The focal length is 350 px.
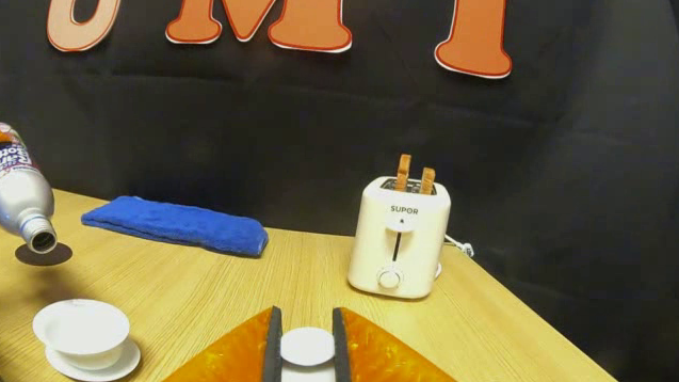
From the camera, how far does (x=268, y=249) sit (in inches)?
23.84

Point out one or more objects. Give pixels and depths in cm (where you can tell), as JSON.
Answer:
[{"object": "worktop", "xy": [214, 292], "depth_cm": 41.7}, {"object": "teacup lid", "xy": [306, 346]}, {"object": "blue cloth", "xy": [175, 225], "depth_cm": 57.2}, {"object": "dark coaster", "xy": [44, 259], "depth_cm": 36.1}]

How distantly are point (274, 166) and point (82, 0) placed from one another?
2.211ft

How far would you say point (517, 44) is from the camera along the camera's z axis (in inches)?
19.81

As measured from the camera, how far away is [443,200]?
42.0 centimetres

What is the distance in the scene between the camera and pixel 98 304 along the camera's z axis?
0.742ft

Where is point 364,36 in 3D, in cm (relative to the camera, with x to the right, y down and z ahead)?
(4.9, -30.4, 54.1)

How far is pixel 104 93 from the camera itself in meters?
0.593

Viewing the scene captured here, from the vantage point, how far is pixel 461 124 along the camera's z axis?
0.578 meters

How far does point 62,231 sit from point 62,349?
44.1 centimetres

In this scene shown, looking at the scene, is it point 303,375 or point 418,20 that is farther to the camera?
point 418,20

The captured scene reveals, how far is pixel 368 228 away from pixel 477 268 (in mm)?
258

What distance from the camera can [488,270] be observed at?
665 mm

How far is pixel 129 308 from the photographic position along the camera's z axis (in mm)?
328

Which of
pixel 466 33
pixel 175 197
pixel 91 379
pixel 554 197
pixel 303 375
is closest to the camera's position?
pixel 303 375

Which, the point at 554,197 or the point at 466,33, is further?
the point at 554,197

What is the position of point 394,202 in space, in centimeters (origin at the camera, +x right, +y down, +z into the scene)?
(6.9, 1.6, 42.2)

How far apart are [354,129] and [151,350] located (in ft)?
1.660
